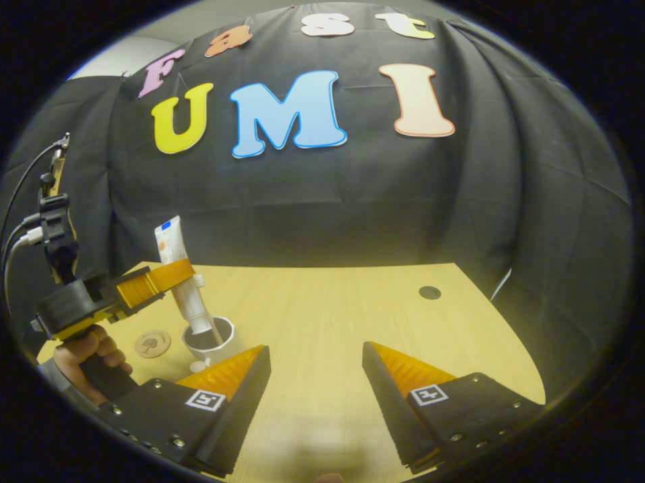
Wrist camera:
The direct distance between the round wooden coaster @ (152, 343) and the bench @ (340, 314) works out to 39.9 cm.
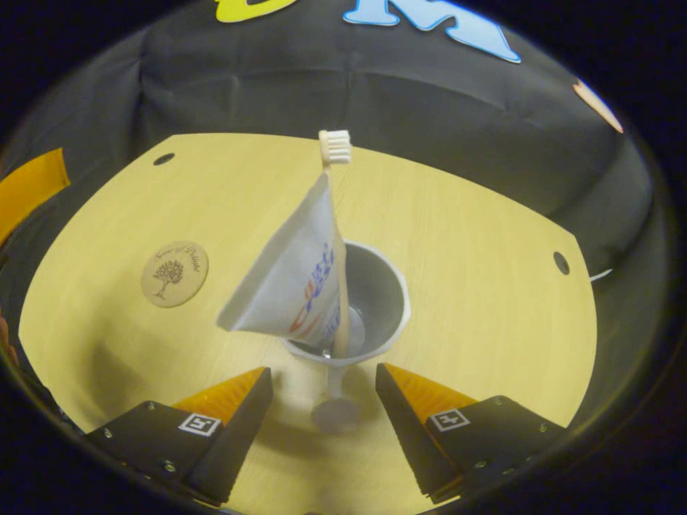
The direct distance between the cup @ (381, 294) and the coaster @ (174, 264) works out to 23.2 cm.
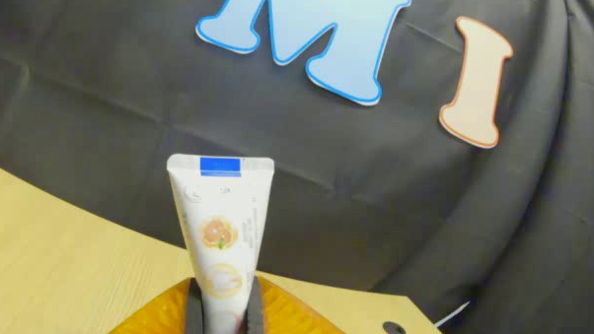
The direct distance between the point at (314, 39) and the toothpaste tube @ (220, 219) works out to 59.2 cm.
